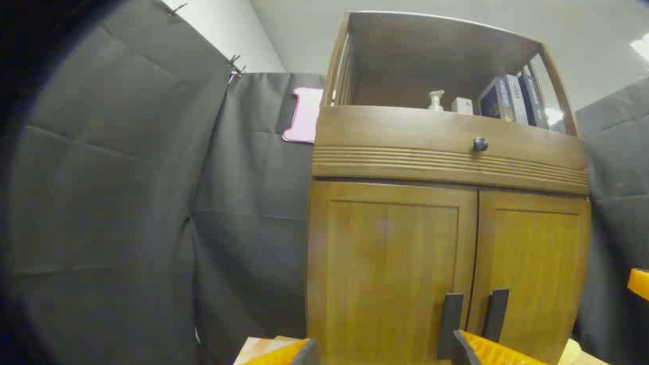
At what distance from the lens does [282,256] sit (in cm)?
27.3

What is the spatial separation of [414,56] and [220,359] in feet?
1.56

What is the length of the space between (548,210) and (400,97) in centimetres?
19.0

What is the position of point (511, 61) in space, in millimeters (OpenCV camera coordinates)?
(167, -147, 170)

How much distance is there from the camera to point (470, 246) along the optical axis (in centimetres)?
10.5

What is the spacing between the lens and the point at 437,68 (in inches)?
8.29

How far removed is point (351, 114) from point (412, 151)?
0.130 ft

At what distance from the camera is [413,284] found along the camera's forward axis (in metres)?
0.11

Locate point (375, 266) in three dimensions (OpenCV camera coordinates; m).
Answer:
(0.024, 0.046, 0.112)

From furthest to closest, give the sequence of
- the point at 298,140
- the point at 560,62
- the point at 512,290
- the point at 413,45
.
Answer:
the point at 560,62
the point at 298,140
the point at 413,45
the point at 512,290

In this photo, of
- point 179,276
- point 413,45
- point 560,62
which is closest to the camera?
point 413,45

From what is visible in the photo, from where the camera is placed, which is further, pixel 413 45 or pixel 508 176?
pixel 413 45

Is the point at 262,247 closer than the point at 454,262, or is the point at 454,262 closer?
the point at 454,262

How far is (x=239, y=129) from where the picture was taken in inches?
12.34

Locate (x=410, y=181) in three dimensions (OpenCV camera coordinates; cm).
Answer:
(4.2, -0.1, 11.9)

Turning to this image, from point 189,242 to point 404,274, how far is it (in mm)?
250

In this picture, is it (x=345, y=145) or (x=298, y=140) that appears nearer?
(x=345, y=145)

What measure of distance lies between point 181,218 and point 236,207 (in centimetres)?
6.9

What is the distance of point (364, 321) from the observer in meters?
0.11

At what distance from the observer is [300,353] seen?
0.10m

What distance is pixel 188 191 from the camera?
264 millimetres

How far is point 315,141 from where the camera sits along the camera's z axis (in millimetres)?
132

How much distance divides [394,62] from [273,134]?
172mm
